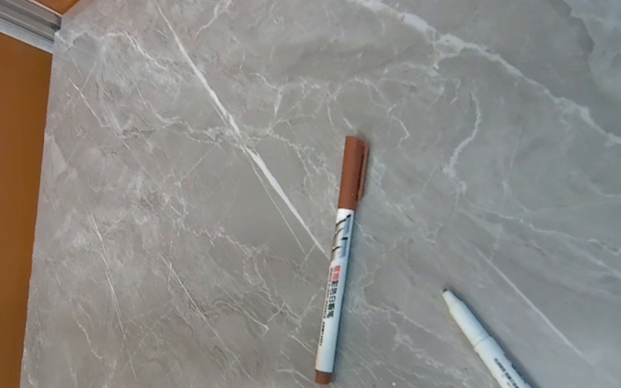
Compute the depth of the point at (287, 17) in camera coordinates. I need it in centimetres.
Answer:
around 37.8cm
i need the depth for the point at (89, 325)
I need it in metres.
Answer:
around 0.476m
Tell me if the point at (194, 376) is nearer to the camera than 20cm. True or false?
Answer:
false
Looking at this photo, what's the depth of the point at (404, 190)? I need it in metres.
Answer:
around 0.288m
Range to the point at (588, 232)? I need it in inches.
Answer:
around 9.0in
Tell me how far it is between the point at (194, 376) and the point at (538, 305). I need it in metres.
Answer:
around 0.250m
